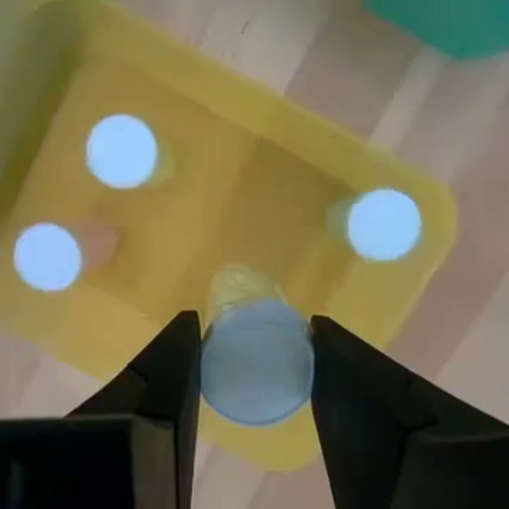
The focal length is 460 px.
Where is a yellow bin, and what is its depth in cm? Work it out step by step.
Location: (231, 191)
Edge pixels: (89, 372), (242, 78)
Span in the image = sqrt((242 - 89)^2 + (372 - 78)^2) = 331 px
True span ≈ 16.8 cm
Depth = focal length * true span / span in the image = 460 * 16.8 / 331 = 23.3 cm
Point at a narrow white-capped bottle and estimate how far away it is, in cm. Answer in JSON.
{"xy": [255, 361], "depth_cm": 9.5}
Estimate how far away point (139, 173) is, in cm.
16.5
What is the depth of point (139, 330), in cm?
23.9
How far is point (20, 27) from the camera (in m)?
0.183
